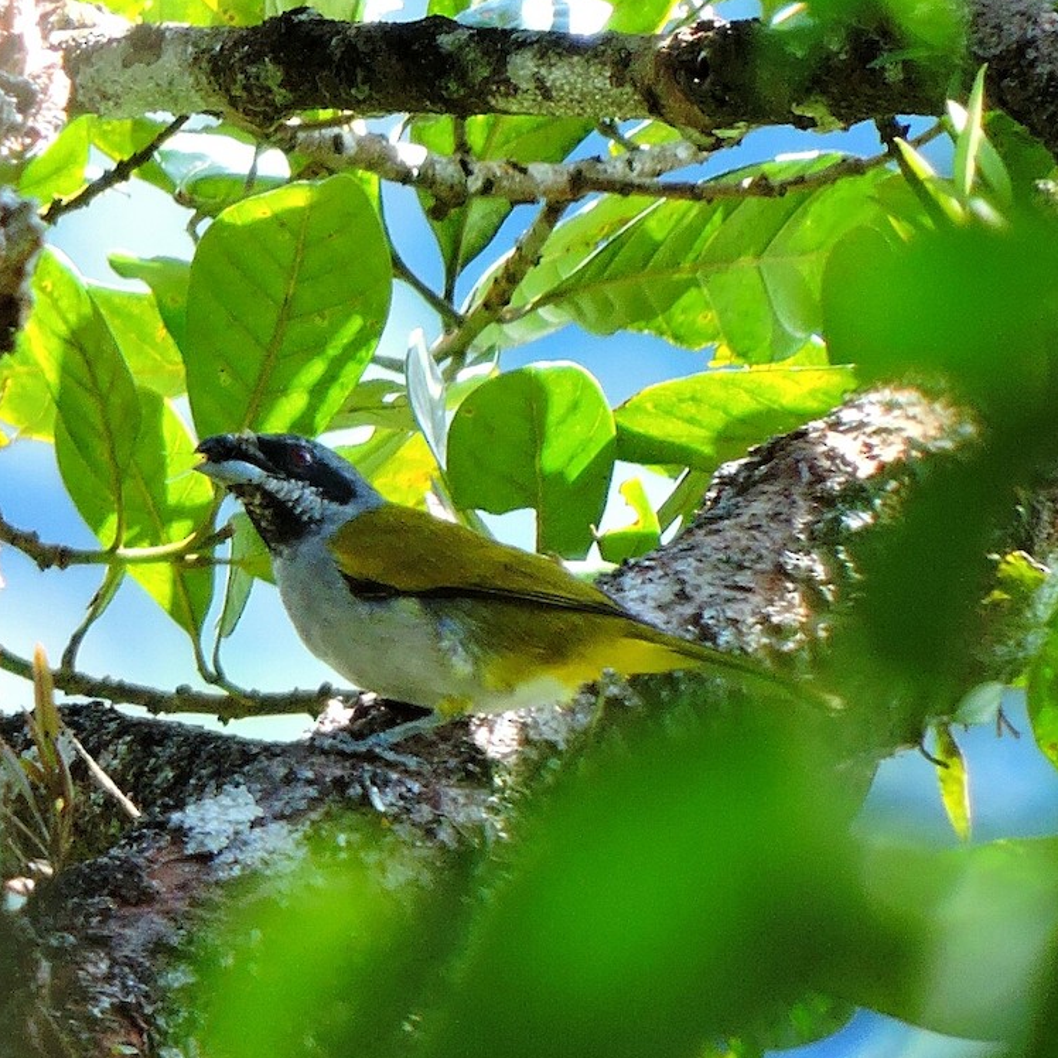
* **relative depth the bird at (x=434, y=594) wrt the surface at (x=801, y=877) (inches):** 16.0
* **camera proximity the surface at (x=181, y=582) vs the surface at (x=686, y=55):** surface at (x=686, y=55)
* **distance from camera to the sunlit leaf at (x=696, y=266) (inches):** 27.3
